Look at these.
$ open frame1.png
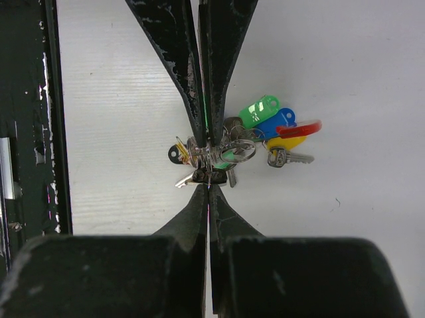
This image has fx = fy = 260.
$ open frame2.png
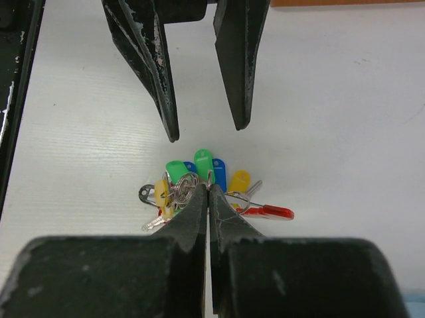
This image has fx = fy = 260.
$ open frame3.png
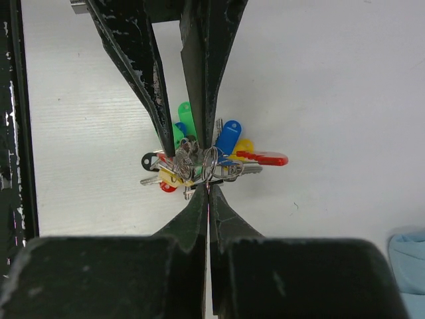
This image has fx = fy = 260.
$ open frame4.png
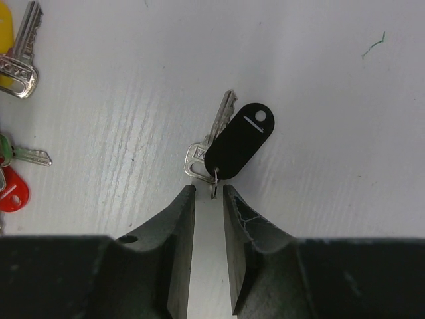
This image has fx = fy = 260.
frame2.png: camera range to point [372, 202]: 0.34 m
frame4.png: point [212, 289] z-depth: 0.16 m
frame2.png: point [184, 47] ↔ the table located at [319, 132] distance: 0.22 m
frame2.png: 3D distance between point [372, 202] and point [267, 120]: 0.18 m
